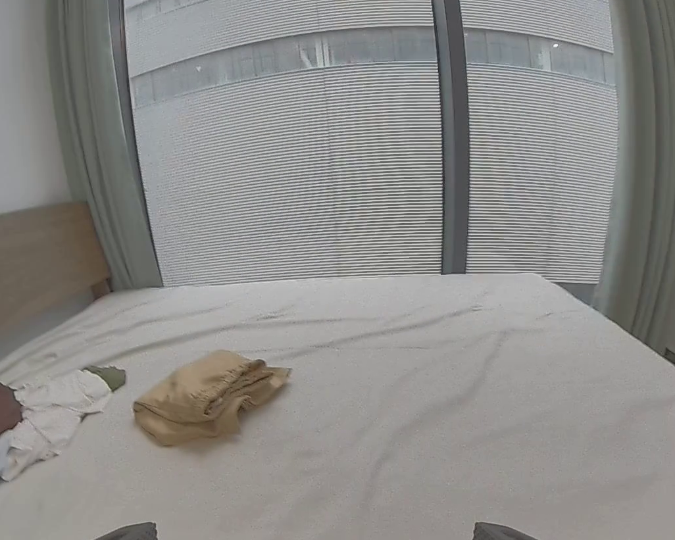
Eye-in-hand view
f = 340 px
Which would the camera see as farther away: the spot at <327, 89> or the spot at <552, 502>?
=> The spot at <327, 89>
I want to know how far the spot at <519, 216> is from the camera. Use m.
=> 1.37 metres
How far apart are the spot at <266, 208> and the spot at <538, 148> in real space, point to point (m)?
=> 1.17 metres
